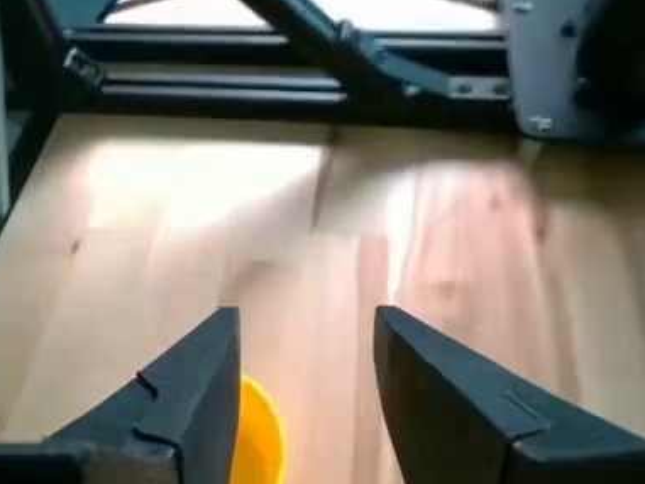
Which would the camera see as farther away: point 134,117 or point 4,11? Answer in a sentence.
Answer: Point 134,117 is further away.
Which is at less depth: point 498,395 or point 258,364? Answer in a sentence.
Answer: Pretty sure it's point 498,395.
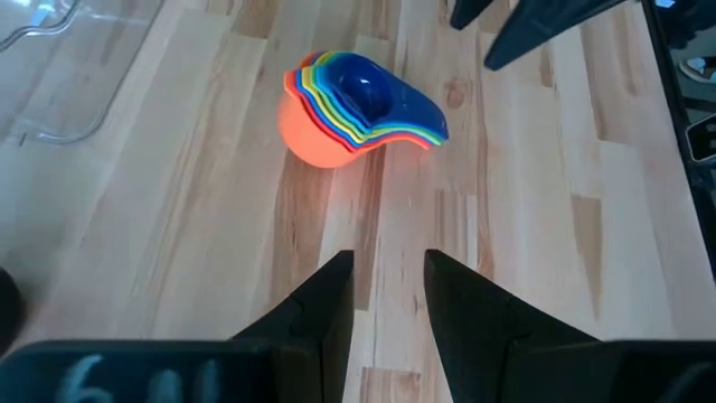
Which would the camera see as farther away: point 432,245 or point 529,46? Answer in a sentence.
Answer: Point 432,245 is further away.
